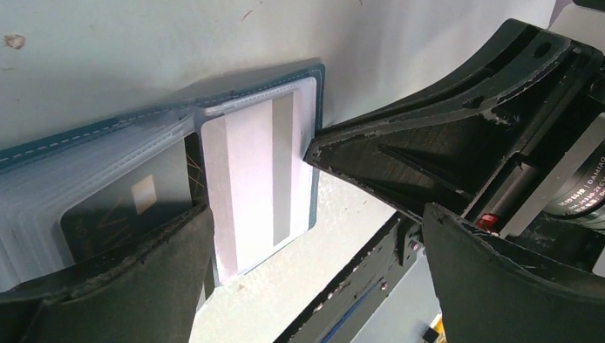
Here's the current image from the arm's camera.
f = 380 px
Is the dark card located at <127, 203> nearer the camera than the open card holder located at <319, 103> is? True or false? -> true
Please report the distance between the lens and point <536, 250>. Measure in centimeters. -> 33.2
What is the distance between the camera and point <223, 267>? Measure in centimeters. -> 18.0
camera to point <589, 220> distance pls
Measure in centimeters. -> 18.1
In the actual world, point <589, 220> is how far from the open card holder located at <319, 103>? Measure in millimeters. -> 149
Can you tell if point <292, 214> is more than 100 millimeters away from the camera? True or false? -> true
